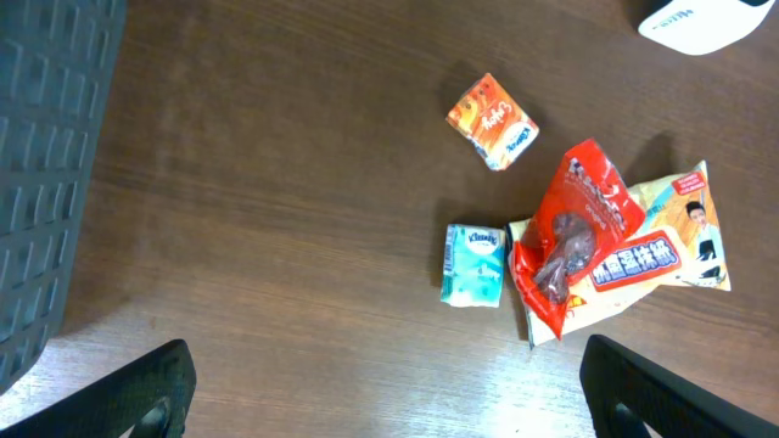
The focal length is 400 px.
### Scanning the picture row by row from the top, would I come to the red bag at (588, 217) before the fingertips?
Yes.

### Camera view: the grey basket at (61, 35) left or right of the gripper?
Left.

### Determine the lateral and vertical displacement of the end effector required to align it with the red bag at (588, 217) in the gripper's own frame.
Right: 176 mm / down: 80 mm.

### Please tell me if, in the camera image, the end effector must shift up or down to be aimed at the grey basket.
Up.

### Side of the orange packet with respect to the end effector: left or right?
Right.

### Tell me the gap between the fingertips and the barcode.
286 mm.

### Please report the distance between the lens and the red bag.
350 mm.

